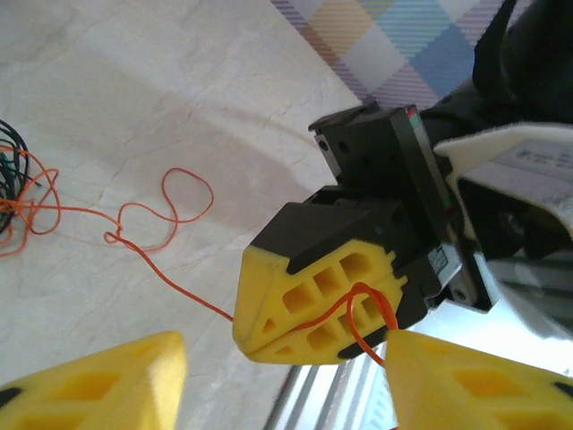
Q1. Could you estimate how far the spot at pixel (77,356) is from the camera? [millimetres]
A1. 246 millimetres

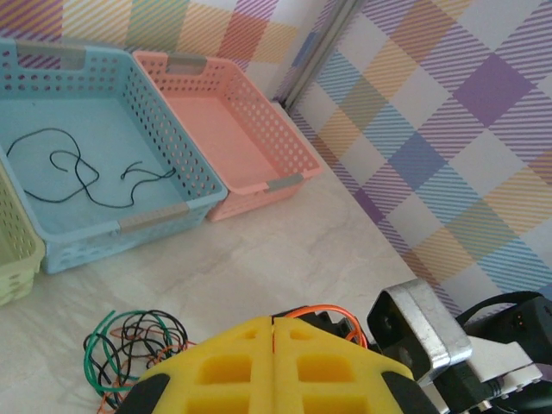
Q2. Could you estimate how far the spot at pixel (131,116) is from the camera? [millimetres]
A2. 532 millimetres

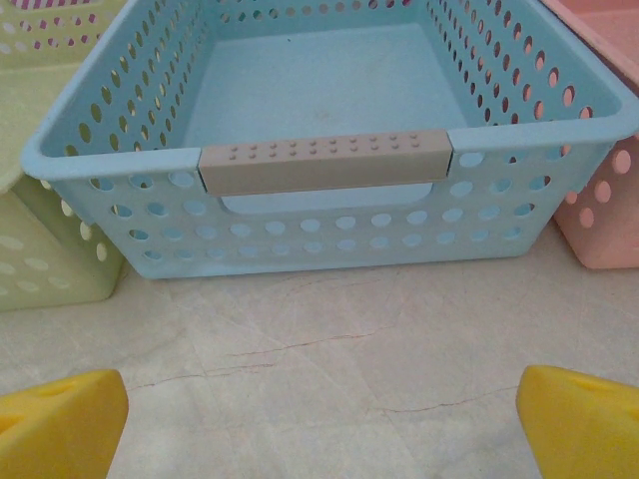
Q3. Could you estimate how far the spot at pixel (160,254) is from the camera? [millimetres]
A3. 176 millimetres

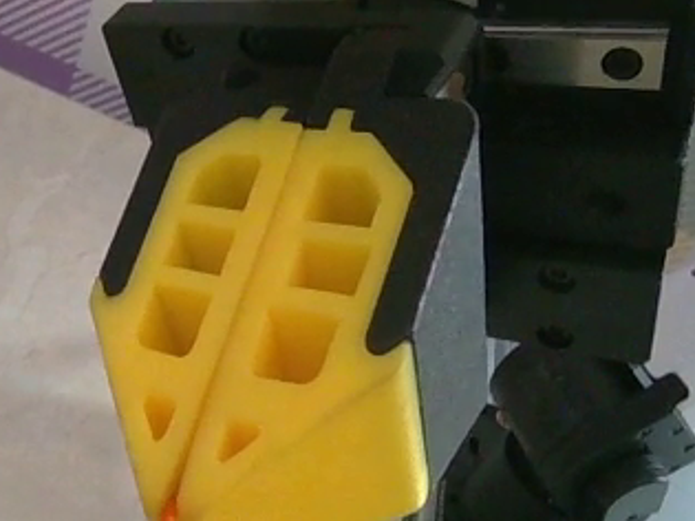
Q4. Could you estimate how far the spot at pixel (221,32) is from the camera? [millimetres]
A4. 152 millimetres

